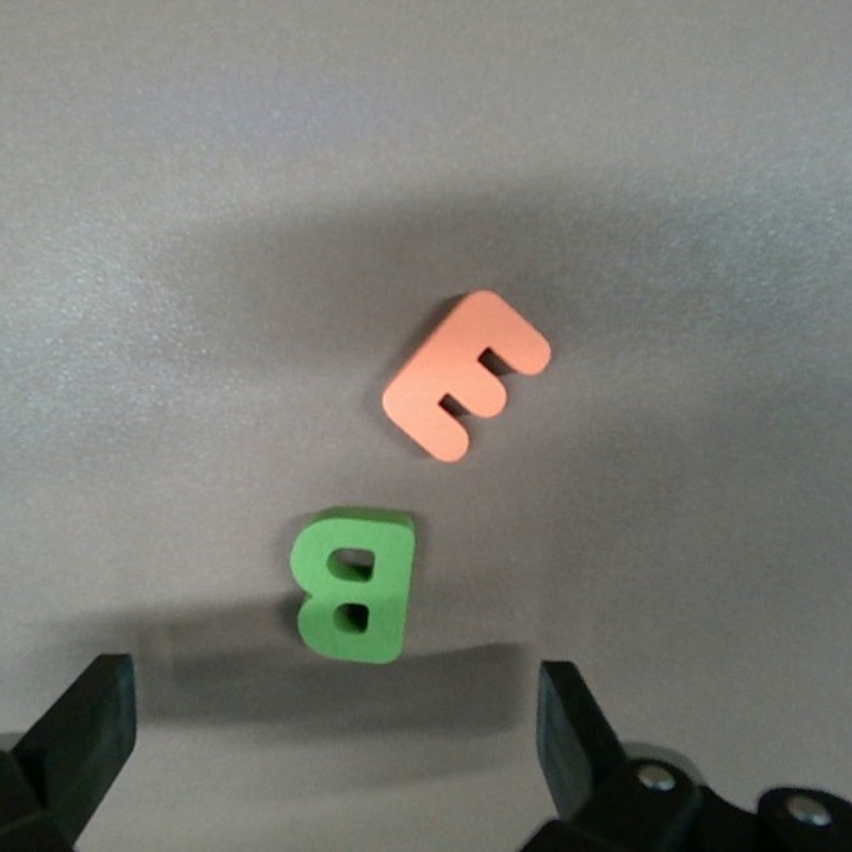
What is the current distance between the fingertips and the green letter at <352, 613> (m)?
0.025 m
